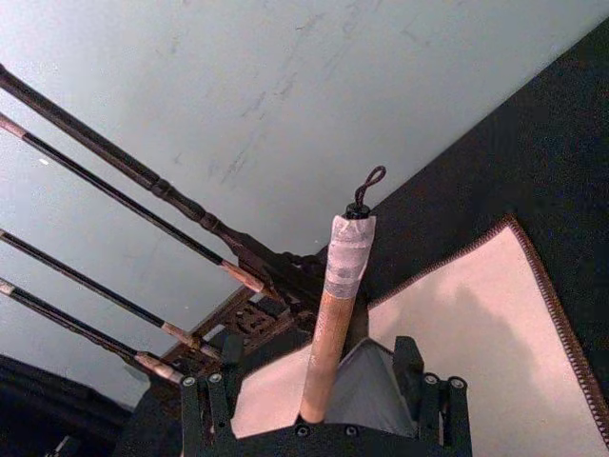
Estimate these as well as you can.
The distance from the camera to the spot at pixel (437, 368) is 9.4 in.
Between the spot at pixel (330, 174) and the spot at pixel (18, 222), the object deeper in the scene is the spot at pixel (18, 222).
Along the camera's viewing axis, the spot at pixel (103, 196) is 20.6 in out.
